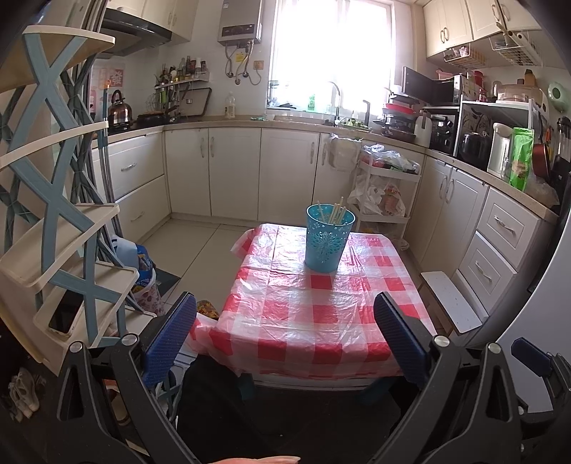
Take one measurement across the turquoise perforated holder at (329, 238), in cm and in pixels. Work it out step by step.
Real size ~ 10.7 cm
Edge pixels: (306, 236), (345, 243)
Size in the image = sqrt((345 - 306)**2 + (243 - 236)**2) = 40 px
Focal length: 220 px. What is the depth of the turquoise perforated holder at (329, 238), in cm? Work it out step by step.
Distance from the camera = focal length * real size / size in the image = 220 * 10.7 / 40 = 58.9 cm
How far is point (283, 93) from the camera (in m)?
1.674
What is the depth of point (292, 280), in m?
0.569
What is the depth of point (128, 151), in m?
1.016
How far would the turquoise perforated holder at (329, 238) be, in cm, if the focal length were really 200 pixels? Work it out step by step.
Distance from the camera = focal length * real size / size in the image = 200 * 10.7 / 40 = 53.5 cm
